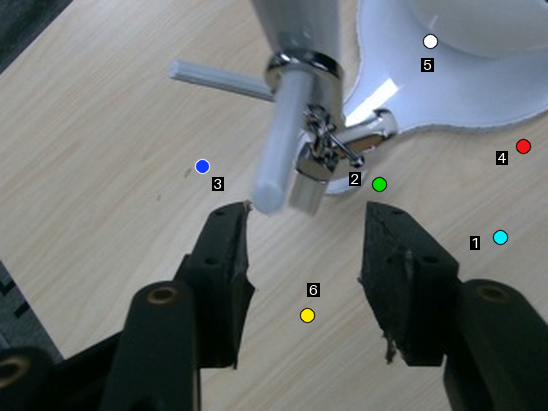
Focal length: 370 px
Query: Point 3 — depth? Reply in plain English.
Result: The camera is 12.2 inches from point 3.
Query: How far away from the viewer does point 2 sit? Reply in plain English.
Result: Close to 11.0 inches.
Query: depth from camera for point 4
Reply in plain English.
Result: 10.3 inches or so.
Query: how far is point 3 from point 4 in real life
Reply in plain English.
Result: I'd say 9.5 inches.
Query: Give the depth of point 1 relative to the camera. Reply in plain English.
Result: The camera is 10.2 inches from point 1.
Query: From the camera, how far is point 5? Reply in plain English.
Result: I'd say 10.5 inches.
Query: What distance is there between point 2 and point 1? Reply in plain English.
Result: 3.6 inches or so.
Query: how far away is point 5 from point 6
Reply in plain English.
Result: About 8.7 inches apart.
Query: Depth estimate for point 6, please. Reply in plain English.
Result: 11.1 inches from the camera.
